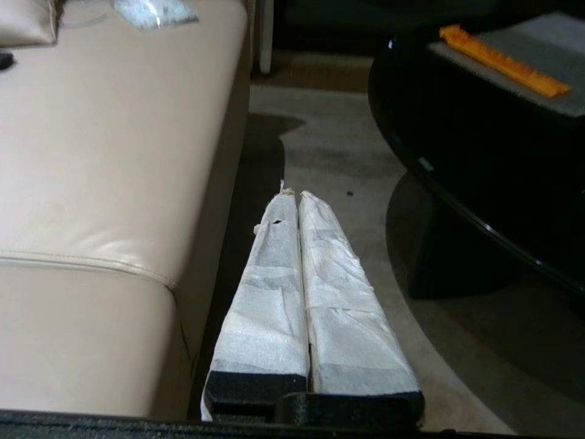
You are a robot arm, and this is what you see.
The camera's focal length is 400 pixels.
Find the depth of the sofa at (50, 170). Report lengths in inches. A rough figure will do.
18 in

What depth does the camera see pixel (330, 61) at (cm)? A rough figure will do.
169 cm

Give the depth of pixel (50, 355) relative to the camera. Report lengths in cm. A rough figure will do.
31 cm

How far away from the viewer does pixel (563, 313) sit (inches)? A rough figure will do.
36 in

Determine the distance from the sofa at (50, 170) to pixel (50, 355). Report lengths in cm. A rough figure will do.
26 cm

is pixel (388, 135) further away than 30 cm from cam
yes

